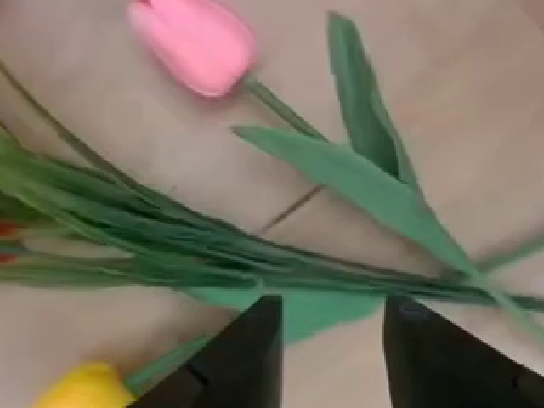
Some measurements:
more remote of the spot at x=33, y=385 and the spot at x=488, y=359: The spot at x=33, y=385.
more remote of the spot at x=422, y=347 and the spot at x=373, y=204: The spot at x=373, y=204.
more remote of the spot at x=509, y=45 and the spot at x=60, y=167: The spot at x=509, y=45.
spatial distance the spot at x=422, y=347 to the spot at x=488, y=359: 0.009 m.
distance camera to the spot at x=317, y=90: 0.218 m.
3D dist the spot at x=373, y=204 to the spot at x=60, y=167: 0.114 m.
